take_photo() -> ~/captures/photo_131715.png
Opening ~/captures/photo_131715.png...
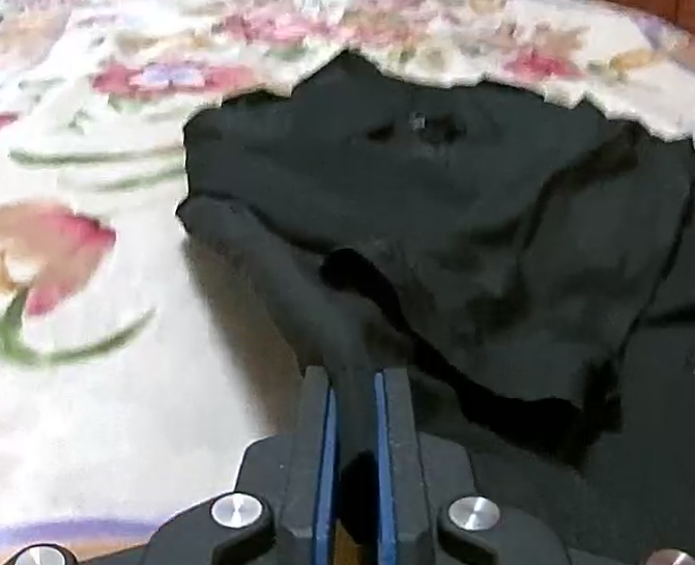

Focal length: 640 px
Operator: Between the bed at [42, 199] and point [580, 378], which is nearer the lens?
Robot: Going with point [580, 378].
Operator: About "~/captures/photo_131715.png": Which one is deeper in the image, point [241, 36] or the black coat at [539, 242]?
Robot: Point [241, 36] is further.
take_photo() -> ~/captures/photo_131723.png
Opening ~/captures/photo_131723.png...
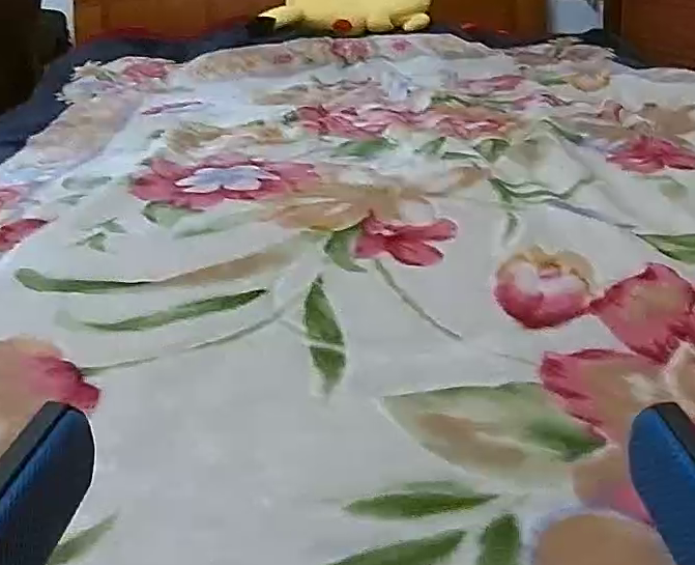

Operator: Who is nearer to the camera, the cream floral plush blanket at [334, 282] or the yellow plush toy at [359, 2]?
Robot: The cream floral plush blanket.
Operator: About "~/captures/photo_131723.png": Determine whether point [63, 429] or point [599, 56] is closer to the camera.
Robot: Point [63, 429] is in front.
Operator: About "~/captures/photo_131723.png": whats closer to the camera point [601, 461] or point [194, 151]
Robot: Point [601, 461], it seems.
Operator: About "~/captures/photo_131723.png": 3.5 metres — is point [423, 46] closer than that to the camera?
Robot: Yep
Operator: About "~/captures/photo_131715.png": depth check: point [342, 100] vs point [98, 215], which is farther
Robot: Point [342, 100], I'd say.
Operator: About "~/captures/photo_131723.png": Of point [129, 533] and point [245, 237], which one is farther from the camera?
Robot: Point [245, 237], by depth.
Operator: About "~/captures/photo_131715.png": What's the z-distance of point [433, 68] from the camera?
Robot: That's 0.792 metres.
